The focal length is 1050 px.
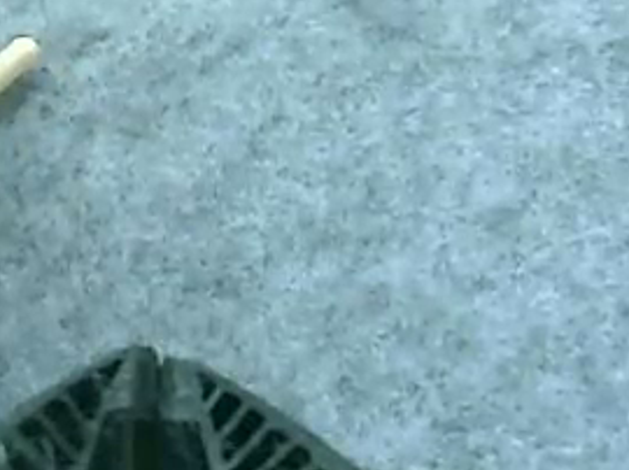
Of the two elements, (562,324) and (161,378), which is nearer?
(161,378)

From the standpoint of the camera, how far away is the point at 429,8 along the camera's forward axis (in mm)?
200

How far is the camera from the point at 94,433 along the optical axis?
0.108 meters

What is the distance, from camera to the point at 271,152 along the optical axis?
0.626 ft

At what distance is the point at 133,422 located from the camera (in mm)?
110

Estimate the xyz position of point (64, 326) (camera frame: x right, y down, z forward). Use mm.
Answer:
(-43, 16, 181)

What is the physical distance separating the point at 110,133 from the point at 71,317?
3.6 centimetres

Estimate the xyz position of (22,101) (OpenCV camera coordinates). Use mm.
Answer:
(-57, -26, 199)

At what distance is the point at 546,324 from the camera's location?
17.5 cm

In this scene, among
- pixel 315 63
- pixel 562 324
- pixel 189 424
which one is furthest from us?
pixel 315 63

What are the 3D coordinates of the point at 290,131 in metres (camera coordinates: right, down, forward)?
(-0.004, -0.019, 0.192)

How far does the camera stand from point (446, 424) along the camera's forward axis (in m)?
0.170

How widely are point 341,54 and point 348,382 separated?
0.063 m

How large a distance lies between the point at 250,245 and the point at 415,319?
0.031 meters

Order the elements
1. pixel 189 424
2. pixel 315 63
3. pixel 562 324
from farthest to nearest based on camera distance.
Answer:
pixel 315 63, pixel 562 324, pixel 189 424

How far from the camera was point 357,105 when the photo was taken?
0.193 metres

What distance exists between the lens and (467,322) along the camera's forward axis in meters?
0.176

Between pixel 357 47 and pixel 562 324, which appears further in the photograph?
pixel 357 47

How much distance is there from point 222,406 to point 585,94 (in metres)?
0.104

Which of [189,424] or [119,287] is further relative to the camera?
[119,287]

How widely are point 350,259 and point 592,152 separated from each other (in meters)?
0.046

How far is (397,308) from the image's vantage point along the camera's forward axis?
0.583ft

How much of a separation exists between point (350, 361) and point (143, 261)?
0.041 m
